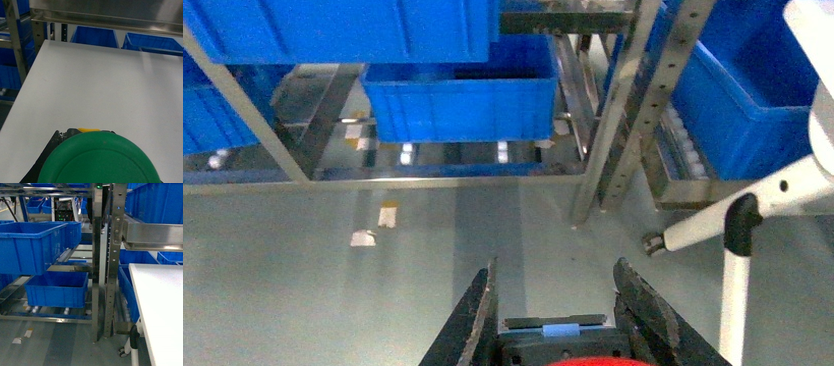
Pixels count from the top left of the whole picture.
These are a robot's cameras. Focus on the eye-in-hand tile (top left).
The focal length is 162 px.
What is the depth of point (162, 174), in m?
0.280
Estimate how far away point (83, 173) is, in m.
0.066
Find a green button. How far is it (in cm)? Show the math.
Position in the image: (98, 165)
Edges: (44, 161), (151, 161)
Apparent size = 151 - 44 = 107 px
Actual size ≈ 4.6 cm
Distance from the camera = focal length × actual size / apparent size = 162 × 4.6 / 107 = 7.0 cm
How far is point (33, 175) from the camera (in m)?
0.074
